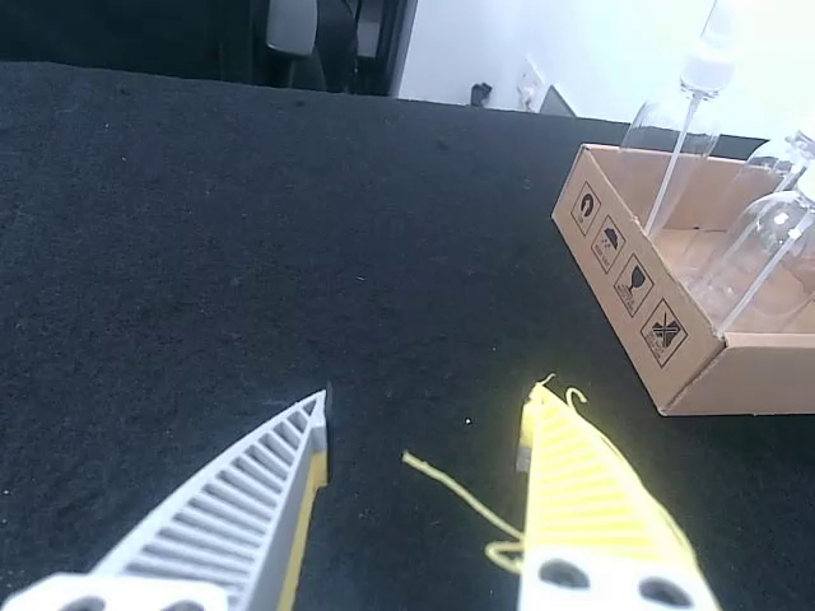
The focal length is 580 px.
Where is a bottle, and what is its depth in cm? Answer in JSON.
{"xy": [678, 124], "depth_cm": 31.0}
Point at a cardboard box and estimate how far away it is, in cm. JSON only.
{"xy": [697, 372], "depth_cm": 23.9}
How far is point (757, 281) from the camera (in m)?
0.27
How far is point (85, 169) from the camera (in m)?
0.31
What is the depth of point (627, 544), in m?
0.09
